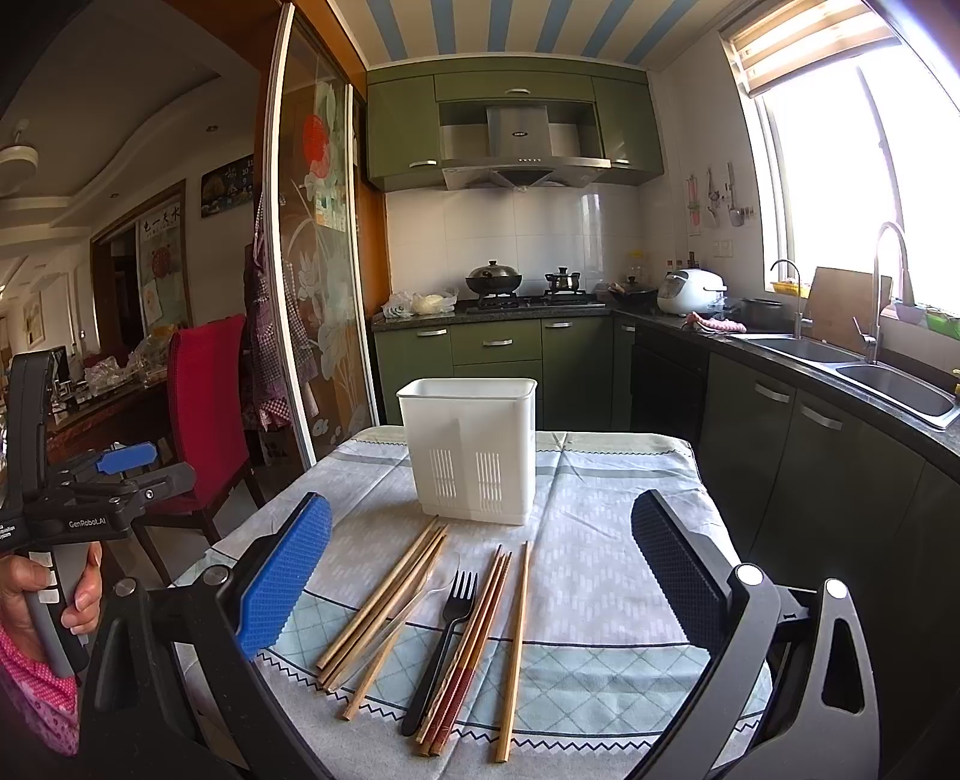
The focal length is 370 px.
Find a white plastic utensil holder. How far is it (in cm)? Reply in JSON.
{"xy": [470, 447], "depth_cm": 38.1}
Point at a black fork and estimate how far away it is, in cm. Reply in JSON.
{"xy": [446, 636], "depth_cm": 25.8}
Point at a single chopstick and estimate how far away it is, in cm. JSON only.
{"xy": [516, 648], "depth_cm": 24.0}
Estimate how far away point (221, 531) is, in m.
1.399
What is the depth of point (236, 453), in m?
1.185
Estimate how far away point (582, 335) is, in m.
1.865
